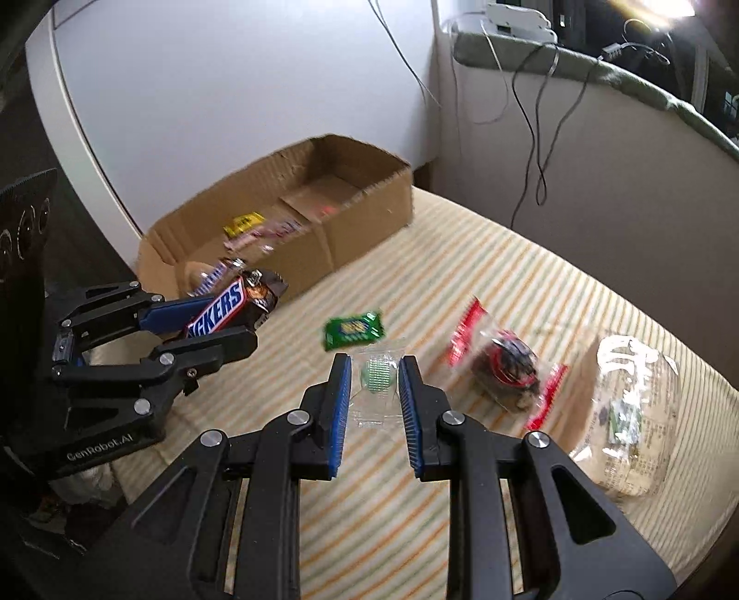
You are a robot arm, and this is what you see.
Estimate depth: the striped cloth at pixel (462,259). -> Approximately 9.4 in.
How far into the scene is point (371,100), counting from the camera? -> Its depth is about 16.5 in.
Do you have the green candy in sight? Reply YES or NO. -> YES
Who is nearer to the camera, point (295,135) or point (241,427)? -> Looks like point (241,427).
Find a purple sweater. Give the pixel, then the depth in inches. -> There isn't a purple sweater in this view.
